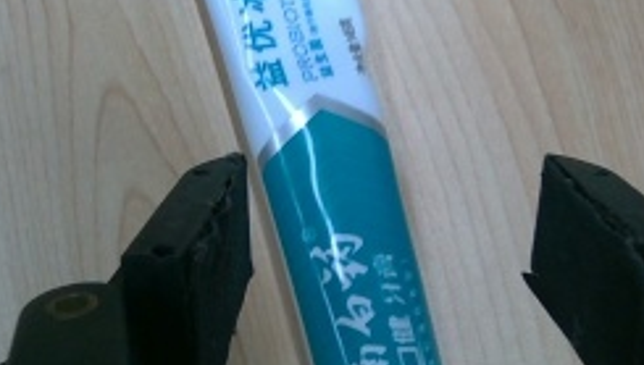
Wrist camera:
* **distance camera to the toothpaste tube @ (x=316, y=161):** 13.7 cm
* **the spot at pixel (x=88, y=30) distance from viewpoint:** 15.3 cm
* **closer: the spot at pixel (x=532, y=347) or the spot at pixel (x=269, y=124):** The spot at pixel (x=269, y=124)
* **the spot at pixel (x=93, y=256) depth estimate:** 15.3 cm
